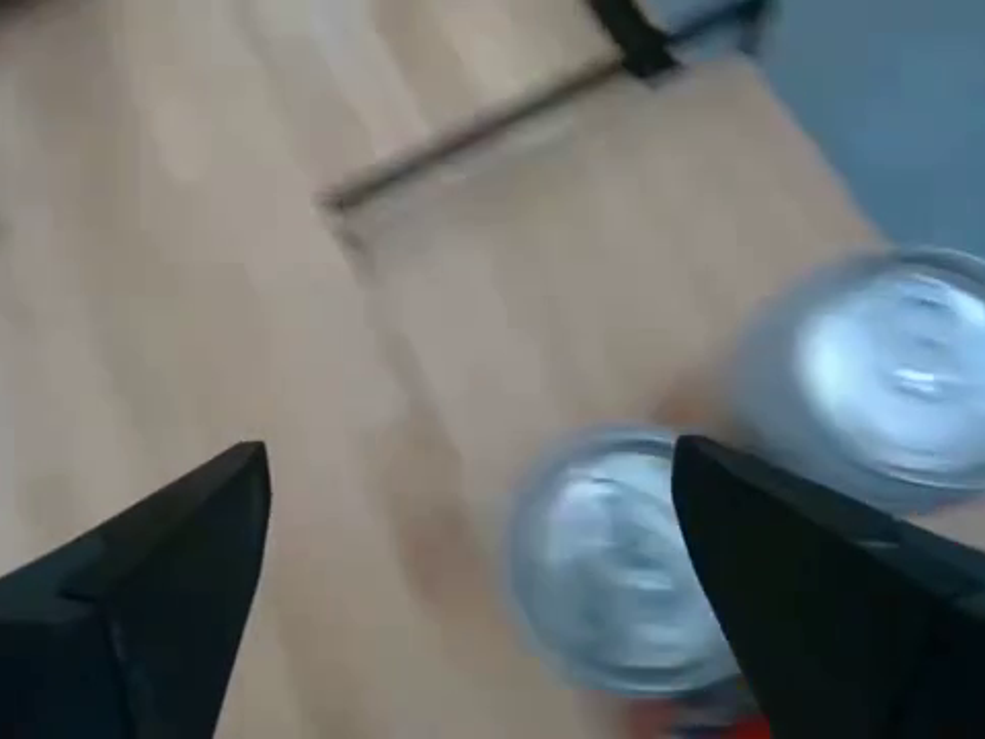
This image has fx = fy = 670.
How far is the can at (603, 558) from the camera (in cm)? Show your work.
True size ≈ 5.6 cm
Opposite edges: (572, 439), (640, 694)
Size in pixels = √((640 − 572)² + (694 − 439)²) = 264 px
Depth = focal length × true size / size in pixels = 670 × 5.6 / 264 = 14.2 cm
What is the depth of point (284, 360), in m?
0.454
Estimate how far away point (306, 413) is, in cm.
44.2
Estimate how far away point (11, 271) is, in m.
0.506
